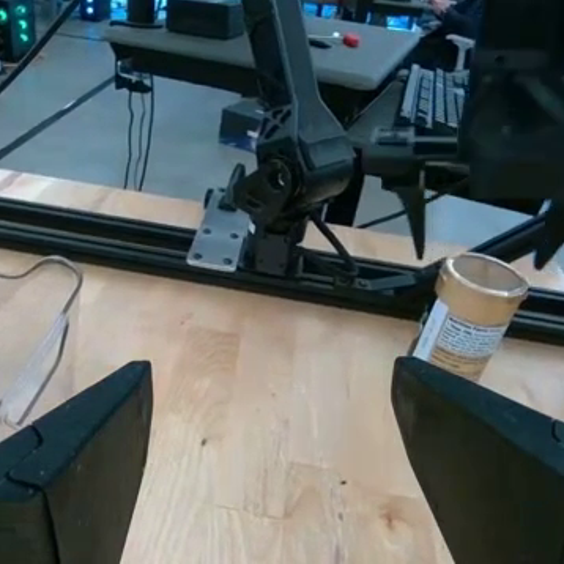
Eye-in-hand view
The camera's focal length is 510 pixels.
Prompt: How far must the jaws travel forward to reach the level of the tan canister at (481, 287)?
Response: 9.4 in

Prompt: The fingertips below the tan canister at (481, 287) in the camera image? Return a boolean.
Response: true

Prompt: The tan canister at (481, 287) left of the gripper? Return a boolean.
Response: false

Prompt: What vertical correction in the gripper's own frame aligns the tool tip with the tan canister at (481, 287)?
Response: down 2.7 in

